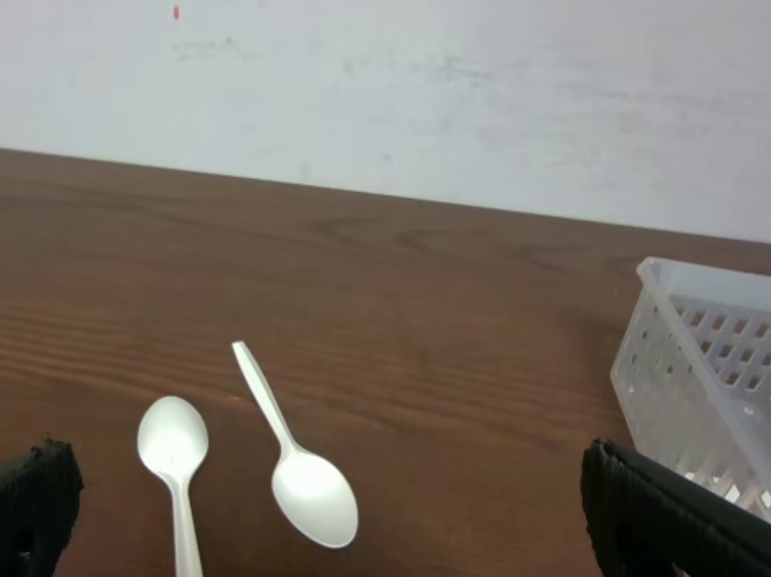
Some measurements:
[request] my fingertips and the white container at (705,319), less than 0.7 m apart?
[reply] yes
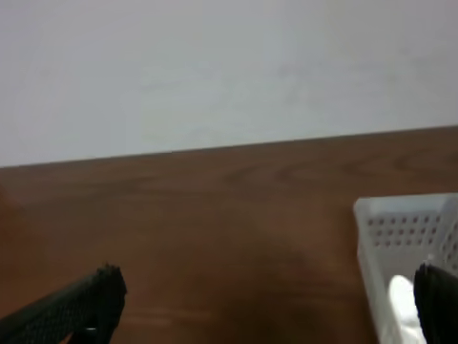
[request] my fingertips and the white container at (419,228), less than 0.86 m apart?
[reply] yes
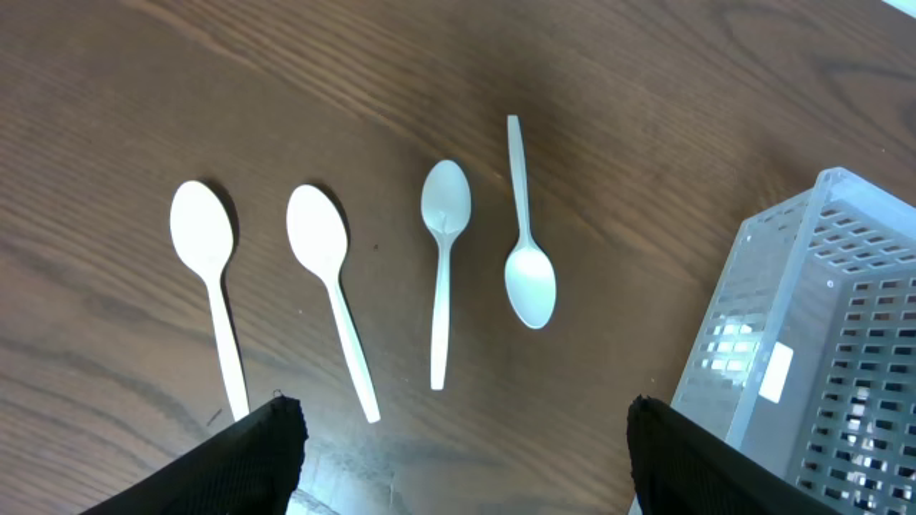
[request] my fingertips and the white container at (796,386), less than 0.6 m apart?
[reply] yes
